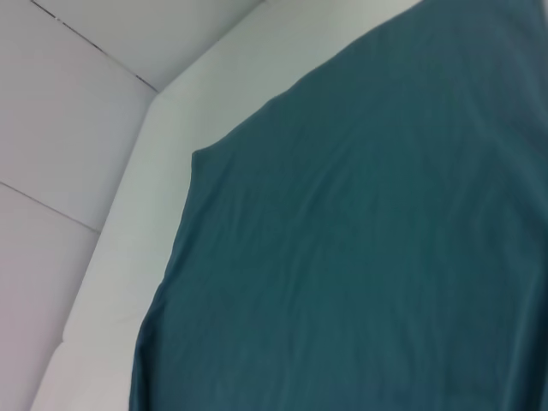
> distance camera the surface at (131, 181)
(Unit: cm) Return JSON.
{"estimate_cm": 107.0}
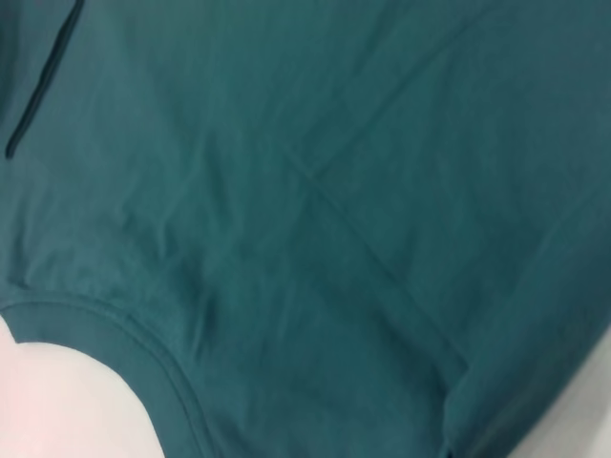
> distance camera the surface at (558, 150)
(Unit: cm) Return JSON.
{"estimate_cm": 20.3}
